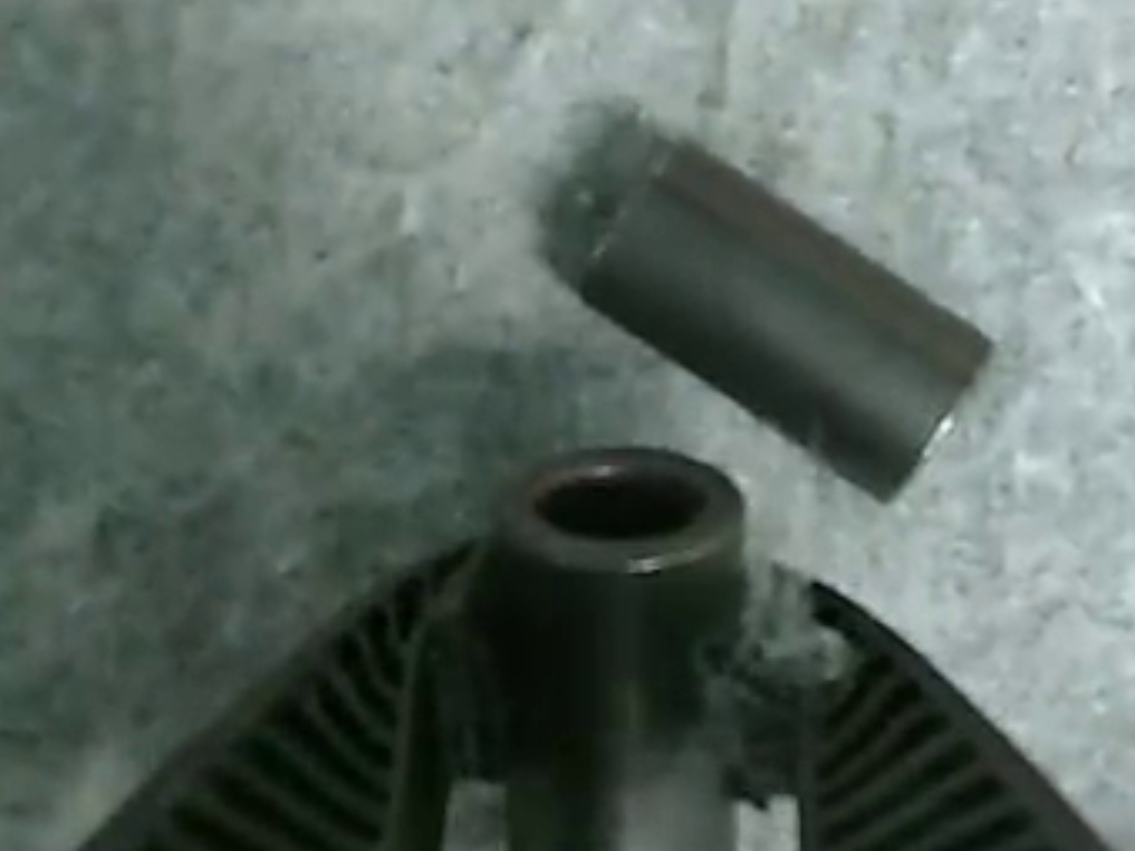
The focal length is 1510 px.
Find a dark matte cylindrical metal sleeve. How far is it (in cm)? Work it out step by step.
Position in the image: (761, 303)
Opposite edges: (618, 208), (942, 424)
Span in pixels = √((942 - 618)² + (424 - 208)²) = 389 px
Real span ≈ 3.3 cm
Distance = focal length × real span / span in pixels = 1510 × 3.3 / 389 = 12.8 cm
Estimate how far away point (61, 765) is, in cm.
12.5
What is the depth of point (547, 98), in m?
0.144
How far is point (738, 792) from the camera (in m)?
0.111
